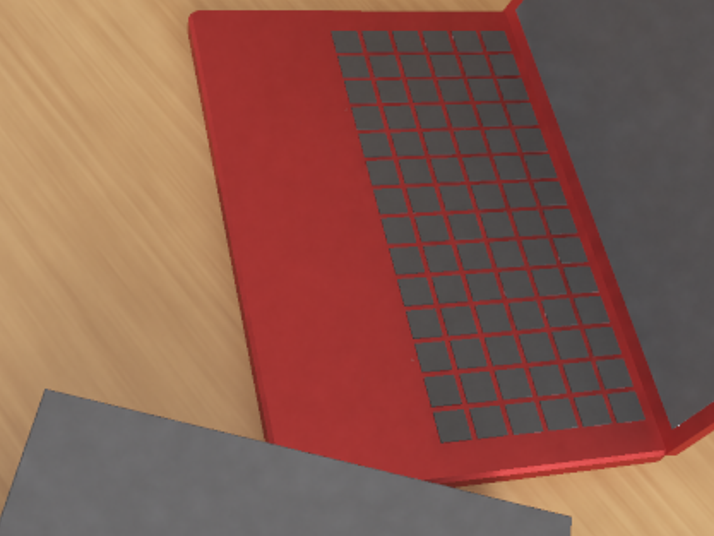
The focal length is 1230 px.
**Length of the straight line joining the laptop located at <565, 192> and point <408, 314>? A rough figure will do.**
133 mm

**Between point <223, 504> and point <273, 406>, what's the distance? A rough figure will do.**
103 mm

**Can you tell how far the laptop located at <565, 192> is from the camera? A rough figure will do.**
695 mm

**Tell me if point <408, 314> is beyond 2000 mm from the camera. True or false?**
false

